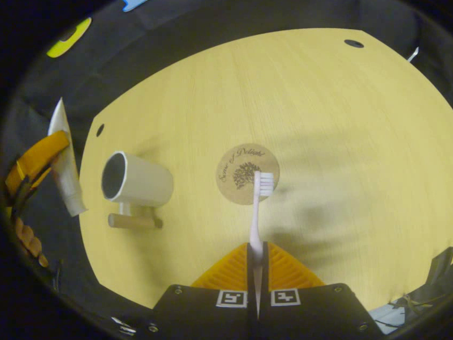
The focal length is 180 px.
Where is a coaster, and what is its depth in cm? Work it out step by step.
Location: (248, 159)
Edge pixels: (220, 190), (273, 155)
Span in pixels = √((273 - 220)² + (190 - 155)²) = 64 px
Actual span ≈ 9.9 cm
Distance from the camera = focal length · actual span / span in pixels = 180 · 9.9 / 64 = 27.8 cm
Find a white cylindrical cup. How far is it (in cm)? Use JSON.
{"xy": [136, 179], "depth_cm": 20.3}
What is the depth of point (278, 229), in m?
0.23
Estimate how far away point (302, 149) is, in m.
0.25
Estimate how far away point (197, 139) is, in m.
0.31
